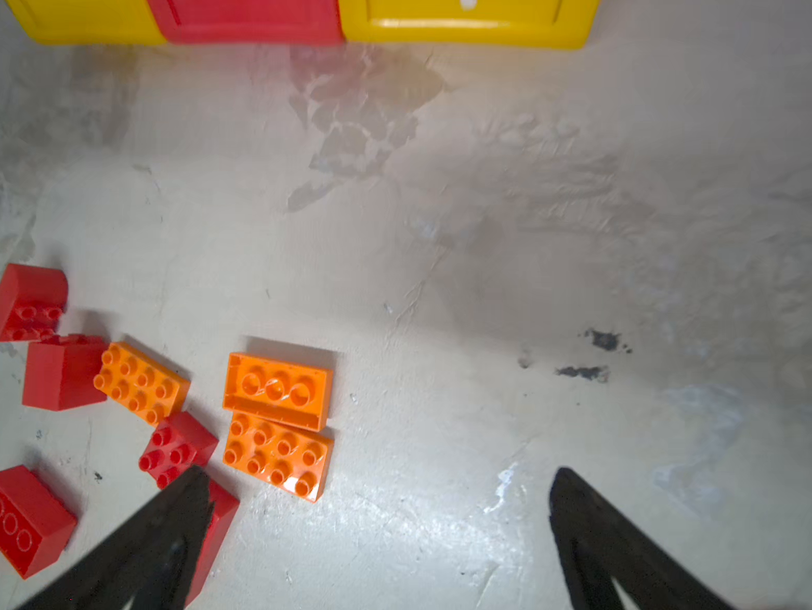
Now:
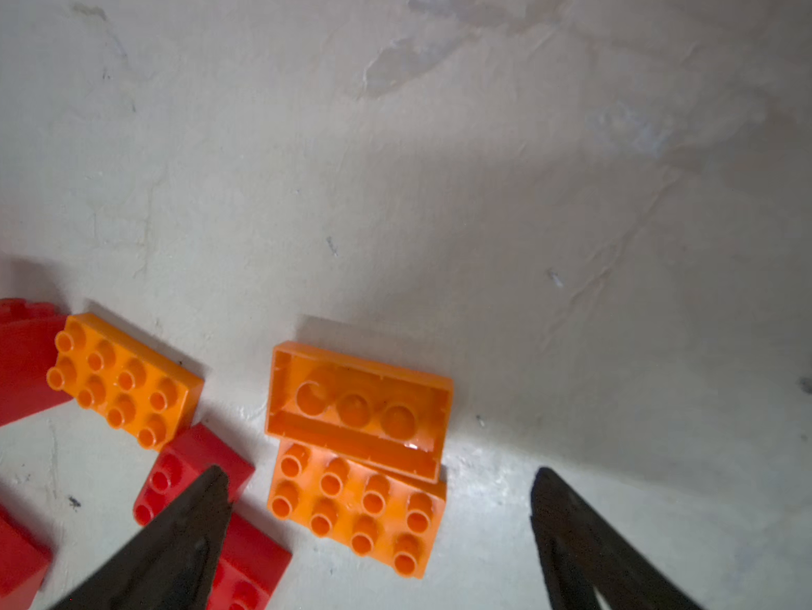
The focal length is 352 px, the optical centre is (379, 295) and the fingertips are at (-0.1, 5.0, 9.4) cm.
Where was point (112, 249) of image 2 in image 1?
[141, 301]
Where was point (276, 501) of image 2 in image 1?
[227, 453]
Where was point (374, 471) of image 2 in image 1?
[285, 429]
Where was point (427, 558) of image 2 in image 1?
[316, 485]
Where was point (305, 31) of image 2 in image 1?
[257, 179]
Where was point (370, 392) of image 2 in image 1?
[284, 379]
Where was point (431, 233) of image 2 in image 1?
[321, 285]
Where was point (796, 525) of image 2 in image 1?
[529, 452]
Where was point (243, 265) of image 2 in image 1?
[217, 308]
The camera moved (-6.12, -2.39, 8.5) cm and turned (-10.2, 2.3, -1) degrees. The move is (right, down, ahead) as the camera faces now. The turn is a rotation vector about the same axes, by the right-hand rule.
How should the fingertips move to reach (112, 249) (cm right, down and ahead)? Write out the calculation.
In image 1: (141, 301)
Lens distortion: small, but non-square pixels can throw off triangulation
Depth: about 15.3 cm
Right of the camera = (x - centre x) * depth / focal length = (112 - 379) * 15.3 / 352 = -11.6 cm
Down from the camera = (y - centre y) * depth / focal length = (249 - 295) * 15.3 / 352 = -2.0 cm
From the fingertips = (right, down, depth) - fingertips = (-11.6, -2.0, 15.3) - (-0.1, 5.0, 9.4) = (-11.5, -7.0, 5.9) cm
Between the fingers? no
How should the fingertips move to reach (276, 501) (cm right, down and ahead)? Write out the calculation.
In image 1: (227, 453)
Lens distortion: small
Corrected for the turn = (227, 453) rotated by (10.2, -2.3, 1) degrees = (218, 382)
Parallax in y = 382 - 501 = -119 px
Pixels from centre = 382 - 295 = 87 px
Depth = (focal length * move down - pixels from centre * move ahead) / parallax = (352 * (-2.39) - 87 * 8.5) / (-119) = (-841.28 - 739.5) / (-119) = -1580.78 / (-119) = 13.3 cm
Right of the camera: about -3.9 cm
Down from the camera: about 7.3 cm
From the fingertips = (right, down, depth) - fingertips = (-3.9, 7.3, 13.3) - (-0.1, 5.0, 9.4) = (-3.8, 2.3, 3.9) cm
Between the fingers? no
